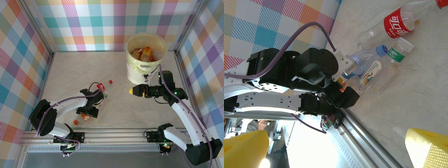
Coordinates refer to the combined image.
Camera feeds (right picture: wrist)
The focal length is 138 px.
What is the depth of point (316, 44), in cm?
79.0
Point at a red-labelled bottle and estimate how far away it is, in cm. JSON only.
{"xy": [398, 23], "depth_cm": 31.5}
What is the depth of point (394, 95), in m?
0.353
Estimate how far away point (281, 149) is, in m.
1.439
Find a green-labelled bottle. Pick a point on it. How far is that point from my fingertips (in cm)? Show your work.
Where the fingertips would meet: at (336, 136), depth ≈ 9.3 cm
Green-labelled bottle: at (395, 52), depth ≈ 31.9 cm
Forward = object depth - fingertip depth = 31.9 - 9.3 = 22.6 cm
Right of the fingertips ≈ 14.1 cm
Down from the fingertips ≈ -10.9 cm
Straight-line distance = sqrt(forward^2 + right^2 + down^2) = sqrt(22.6^2 + 14.1^2 + (-10.9)^2) = 28.8 cm
